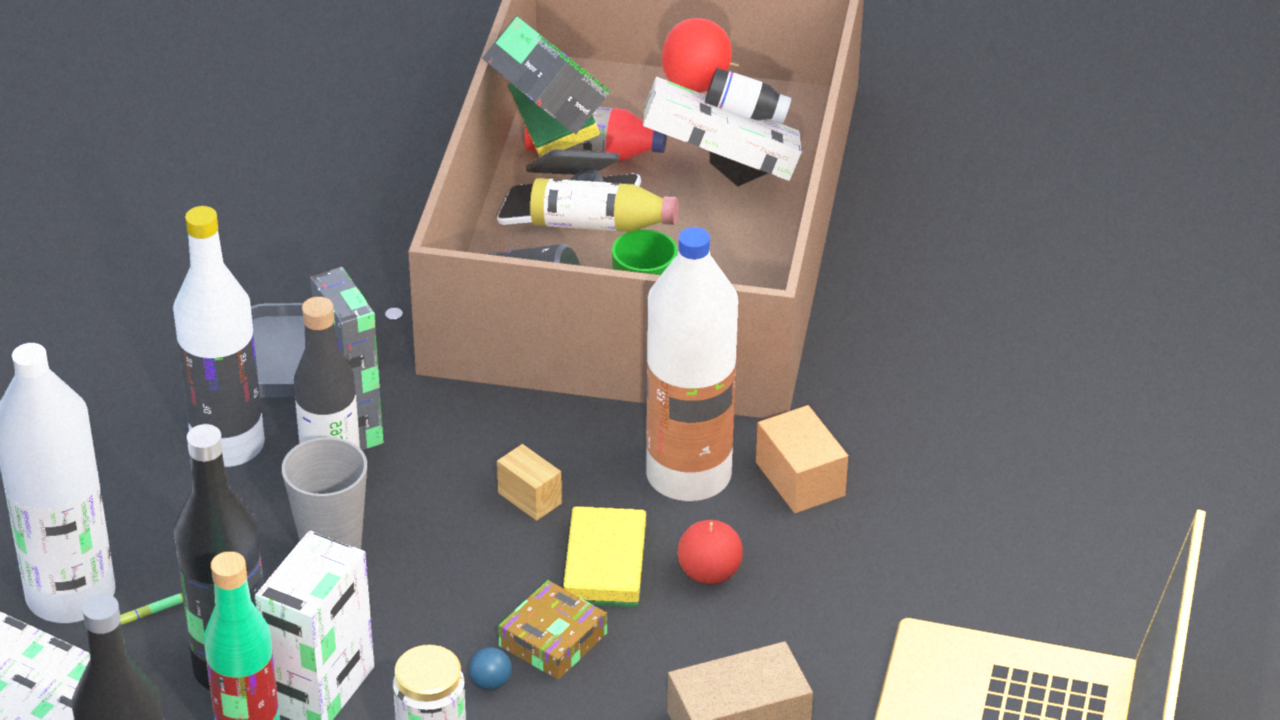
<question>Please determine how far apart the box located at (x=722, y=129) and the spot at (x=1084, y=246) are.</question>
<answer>0.43 m</answer>
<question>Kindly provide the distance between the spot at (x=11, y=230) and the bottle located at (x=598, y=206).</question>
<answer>0.68 m</answer>
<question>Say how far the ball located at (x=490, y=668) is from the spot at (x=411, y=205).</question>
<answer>0.75 m</answer>
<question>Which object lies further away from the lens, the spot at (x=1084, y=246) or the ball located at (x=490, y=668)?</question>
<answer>the spot at (x=1084, y=246)</answer>
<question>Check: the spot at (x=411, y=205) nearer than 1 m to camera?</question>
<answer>no</answer>
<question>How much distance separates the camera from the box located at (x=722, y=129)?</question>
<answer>3.29 m</answer>
